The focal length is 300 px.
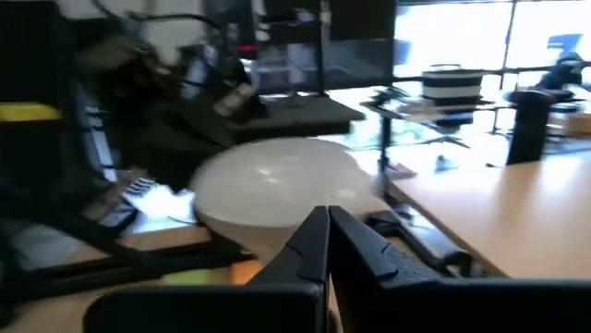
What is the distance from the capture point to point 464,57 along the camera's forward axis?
10.339 feet

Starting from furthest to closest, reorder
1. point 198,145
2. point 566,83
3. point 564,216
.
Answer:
point 566,83, point 564,216, point 198,145

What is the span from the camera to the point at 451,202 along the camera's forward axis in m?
0.801

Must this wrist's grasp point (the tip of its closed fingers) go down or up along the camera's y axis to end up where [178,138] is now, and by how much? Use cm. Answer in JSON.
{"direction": "up", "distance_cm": 4.0}

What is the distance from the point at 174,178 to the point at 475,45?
146.11 inches

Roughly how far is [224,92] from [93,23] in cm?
12.1

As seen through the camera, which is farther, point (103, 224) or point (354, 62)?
point (354, 62)

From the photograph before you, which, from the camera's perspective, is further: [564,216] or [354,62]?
[354,62]

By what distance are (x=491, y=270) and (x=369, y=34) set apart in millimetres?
2919

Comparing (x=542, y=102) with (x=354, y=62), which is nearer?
(x=542, y=102)

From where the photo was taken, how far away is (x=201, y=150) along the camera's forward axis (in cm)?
21.0

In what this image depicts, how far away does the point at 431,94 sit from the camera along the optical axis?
6.852 ft

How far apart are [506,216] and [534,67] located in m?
3.436

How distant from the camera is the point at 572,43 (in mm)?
3130

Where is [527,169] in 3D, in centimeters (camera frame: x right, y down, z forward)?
(74.6, 0.8, 97.2)

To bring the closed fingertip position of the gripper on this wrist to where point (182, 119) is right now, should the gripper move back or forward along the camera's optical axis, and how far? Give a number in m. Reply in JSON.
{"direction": "forward", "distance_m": 0.115}

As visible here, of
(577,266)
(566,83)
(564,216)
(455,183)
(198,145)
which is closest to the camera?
(198,145)

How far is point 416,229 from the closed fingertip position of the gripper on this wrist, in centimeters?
58.7

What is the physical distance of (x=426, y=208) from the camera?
2.548ft

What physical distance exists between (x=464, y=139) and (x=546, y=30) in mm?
1435

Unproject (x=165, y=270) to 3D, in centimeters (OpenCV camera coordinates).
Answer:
(-25.5, 19.5, 56.2)

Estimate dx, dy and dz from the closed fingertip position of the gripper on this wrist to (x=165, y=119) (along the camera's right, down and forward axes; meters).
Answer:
(-0.114, -0.055, 0.120)

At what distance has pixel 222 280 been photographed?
540 mm

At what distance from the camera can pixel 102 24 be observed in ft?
0.825

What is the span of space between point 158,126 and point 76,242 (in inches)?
23.42

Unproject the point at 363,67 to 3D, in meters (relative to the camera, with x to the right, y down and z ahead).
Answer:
(0.658, -1.037, 3.120)

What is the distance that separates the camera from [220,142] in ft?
0.711
